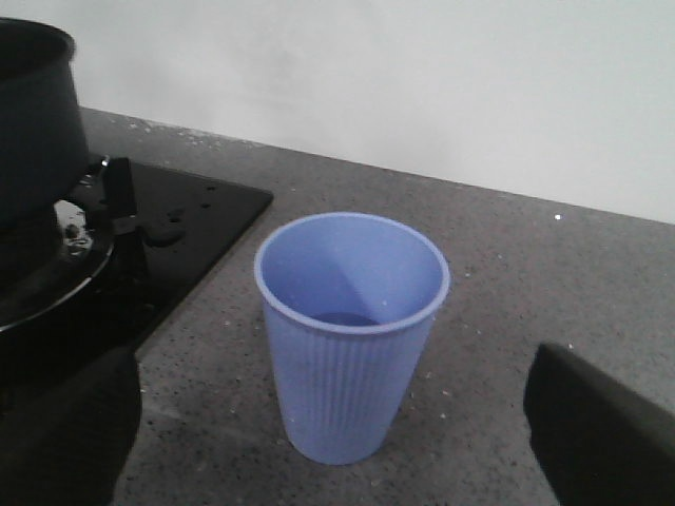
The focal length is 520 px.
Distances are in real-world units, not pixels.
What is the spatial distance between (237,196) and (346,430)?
0.267 m

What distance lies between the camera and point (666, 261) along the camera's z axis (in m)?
0.431

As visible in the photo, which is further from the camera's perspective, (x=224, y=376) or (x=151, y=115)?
(x=151, y=115)

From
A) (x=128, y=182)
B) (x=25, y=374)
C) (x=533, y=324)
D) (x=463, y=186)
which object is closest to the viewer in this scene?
(x=25, y=374)

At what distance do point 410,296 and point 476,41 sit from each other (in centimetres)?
27.8

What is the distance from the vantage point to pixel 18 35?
13.13 inches

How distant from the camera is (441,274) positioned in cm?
22.4

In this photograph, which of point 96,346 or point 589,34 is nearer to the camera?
point 96,346

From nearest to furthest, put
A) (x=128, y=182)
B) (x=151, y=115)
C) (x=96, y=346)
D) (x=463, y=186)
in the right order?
(x=96, y=346) < (x=128, y=182) < (x=463, y=186) < (x=151, y=115)

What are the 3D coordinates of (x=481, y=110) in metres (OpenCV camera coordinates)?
(0.131, -0.116, 0.465)

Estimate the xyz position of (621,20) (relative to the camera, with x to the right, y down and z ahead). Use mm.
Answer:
(217, -166, 394)

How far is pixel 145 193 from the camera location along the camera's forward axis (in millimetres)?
450

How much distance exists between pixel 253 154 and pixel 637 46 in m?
0.348

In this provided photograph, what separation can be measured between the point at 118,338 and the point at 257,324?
8.3cm

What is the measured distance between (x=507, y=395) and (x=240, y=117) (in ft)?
1.263

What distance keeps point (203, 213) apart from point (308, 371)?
253 mm

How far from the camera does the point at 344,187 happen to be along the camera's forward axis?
1.614 ft

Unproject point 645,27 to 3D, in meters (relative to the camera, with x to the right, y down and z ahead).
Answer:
(0.234, -0.160, 0.392)

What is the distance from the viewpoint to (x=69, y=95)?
1.039 feet

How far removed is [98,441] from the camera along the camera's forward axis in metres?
0.085

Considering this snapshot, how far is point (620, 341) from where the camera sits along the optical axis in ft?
1.160

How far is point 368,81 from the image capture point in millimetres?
483
